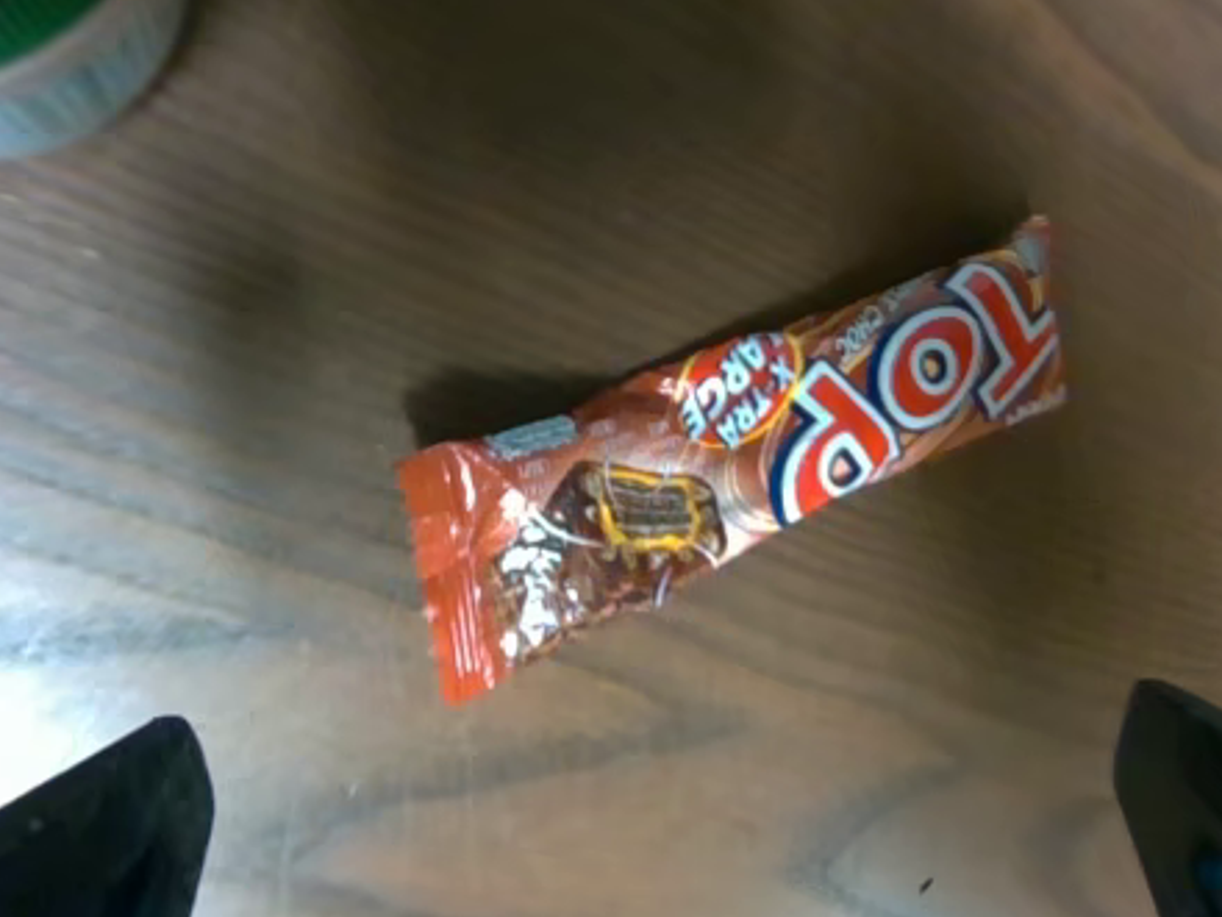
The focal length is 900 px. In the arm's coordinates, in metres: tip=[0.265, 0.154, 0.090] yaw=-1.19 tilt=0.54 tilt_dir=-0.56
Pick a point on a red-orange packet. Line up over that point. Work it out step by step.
Red-orange packet: pixel (579, 509)
Going straight down, the gripper lands at: (451, 590)
Gap right in the image ≈ 0.024 m
Gap up in the image ≈ 0.014 m
Image right, in the arm's axes = (cos(yaw), sin(yaw)) = (cos(-1.19), sin(-1.19)) = (0.372, -0.928)
Image up, in the arm's axes = (-sin(yaw), cos(yaw)) = (0.928, 0.372)
Move = gap right × image right + gap up × image up = 0.024 × (0.372, -0.928) + 0.014 × (0.928, 0.372) = (0.022, -0.017) m
Target = tip + move = (0.265, 0.154) + (0.022, -0.017) = (0.287, 0.137) m
Distance to move = √(0.022² + (-0.017)²) = 0.028 m
Lined up before the move (within 0.02 m)? 0.028 ≥ 0.02, so no
